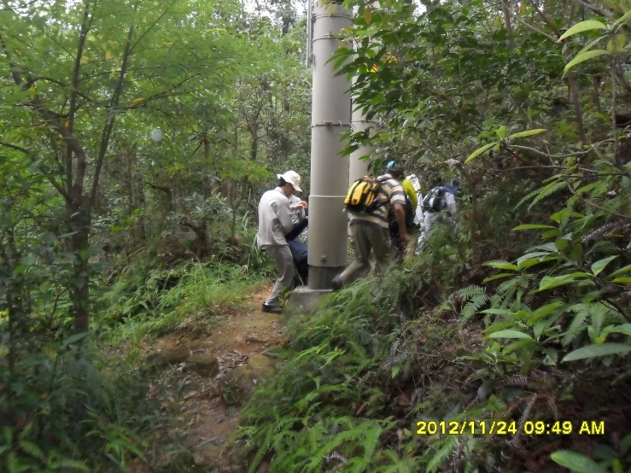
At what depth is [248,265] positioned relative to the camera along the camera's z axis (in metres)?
8.69

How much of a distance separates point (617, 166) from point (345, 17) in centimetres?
422

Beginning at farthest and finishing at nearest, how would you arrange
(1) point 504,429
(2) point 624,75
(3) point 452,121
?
(3) point 452,121
(2) point 624,75
(1) point 504,429

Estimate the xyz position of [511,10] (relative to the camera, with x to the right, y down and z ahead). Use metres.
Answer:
(1.89, -2.17, 4.64)

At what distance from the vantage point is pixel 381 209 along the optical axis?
5.96 metres

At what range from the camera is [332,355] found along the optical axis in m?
3.94

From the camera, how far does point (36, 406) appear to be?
315cm

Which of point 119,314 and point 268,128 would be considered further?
point 268,128

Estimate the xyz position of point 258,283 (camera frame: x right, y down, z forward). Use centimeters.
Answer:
(-95, 78, 798)

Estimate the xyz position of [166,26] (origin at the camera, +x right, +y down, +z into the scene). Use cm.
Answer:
(-121, -172, 393)

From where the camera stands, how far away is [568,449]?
2100 mm

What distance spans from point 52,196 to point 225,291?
3.45m

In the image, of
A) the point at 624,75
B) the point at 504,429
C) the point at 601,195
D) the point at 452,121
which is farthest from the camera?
the point at 452,121

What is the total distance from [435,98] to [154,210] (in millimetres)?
6100

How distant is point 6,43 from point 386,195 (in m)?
4.15

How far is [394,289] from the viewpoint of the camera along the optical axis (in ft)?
14.1

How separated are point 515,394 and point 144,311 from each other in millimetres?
5967

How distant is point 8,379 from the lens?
318 centimetres

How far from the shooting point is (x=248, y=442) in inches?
139

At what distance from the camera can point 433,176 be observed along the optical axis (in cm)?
476

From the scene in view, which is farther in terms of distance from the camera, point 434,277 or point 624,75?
point 434,277

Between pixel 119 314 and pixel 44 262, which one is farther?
pixel 119 314

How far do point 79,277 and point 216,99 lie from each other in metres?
2.02
